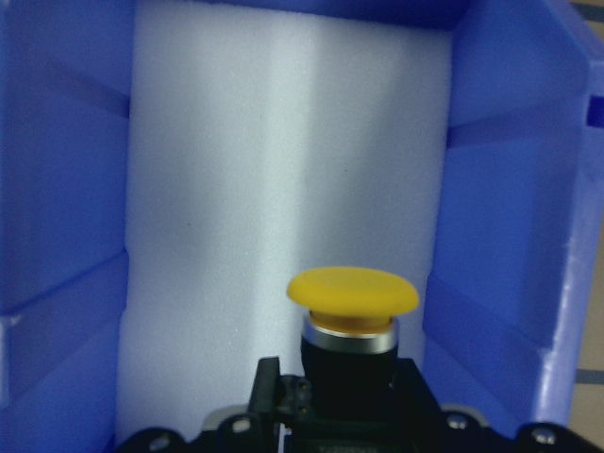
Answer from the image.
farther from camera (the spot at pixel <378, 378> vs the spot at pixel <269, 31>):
the spot at pixel <269, 31>
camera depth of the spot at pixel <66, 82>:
16.3 centimetres
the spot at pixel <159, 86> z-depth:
23.5 centimetres
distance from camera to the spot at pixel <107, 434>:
23.8 centimetres
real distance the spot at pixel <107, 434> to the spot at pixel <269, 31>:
23.6 centimetres
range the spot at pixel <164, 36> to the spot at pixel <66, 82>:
8.5 centimetres
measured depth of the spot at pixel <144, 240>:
24.2 centimetres
